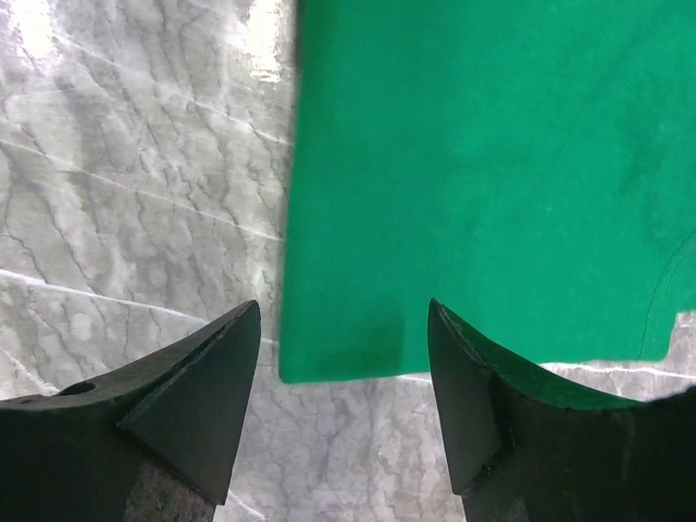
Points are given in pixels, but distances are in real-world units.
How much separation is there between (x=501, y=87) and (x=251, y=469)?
0.192 m

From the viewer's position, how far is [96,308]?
0.149 metres

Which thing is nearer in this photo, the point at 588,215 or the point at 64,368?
the point at 64,368

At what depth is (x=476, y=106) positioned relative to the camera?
17.0 cm

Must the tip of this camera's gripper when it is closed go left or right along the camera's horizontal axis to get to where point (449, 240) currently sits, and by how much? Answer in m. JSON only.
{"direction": "right", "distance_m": 0.045}

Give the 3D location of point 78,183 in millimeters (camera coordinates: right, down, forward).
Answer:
(-90, -24, 137)

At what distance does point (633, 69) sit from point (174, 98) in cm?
19.1

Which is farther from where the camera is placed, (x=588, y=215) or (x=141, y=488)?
(x=588, y=215)

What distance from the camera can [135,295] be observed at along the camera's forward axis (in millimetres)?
151

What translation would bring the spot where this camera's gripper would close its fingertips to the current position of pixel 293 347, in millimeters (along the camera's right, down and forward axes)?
(-21, 18, 26)

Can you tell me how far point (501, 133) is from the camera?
0.579 feet

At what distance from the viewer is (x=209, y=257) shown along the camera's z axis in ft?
0.512

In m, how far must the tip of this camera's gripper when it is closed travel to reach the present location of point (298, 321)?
0.030

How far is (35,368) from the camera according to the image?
148 millimetres

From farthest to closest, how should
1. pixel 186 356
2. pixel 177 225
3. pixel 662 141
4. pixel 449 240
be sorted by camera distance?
pixel 662 141
pixel 449 240
pixel 177 225
pixel 186 356

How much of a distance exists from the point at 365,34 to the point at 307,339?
0.388 ft

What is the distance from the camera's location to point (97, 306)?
14.8 centimetres

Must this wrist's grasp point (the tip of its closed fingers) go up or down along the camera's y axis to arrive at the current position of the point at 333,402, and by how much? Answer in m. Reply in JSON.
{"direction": "down", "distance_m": 0.046}

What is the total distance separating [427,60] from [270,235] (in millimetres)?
88

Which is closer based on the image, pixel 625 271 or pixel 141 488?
pixel 141 488

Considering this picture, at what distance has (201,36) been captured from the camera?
0.137 m

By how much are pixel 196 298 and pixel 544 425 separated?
5.26 inches

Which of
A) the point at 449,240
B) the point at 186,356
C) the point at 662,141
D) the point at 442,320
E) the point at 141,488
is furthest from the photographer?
the point at 662,141

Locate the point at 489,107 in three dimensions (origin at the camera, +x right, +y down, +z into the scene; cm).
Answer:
(5.4, -6.1, 17.2)

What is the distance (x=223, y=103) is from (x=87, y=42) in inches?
1.65

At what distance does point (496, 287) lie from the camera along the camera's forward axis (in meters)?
0.197

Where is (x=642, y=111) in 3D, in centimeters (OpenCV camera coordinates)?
(13.1, -6.7, 19.4)
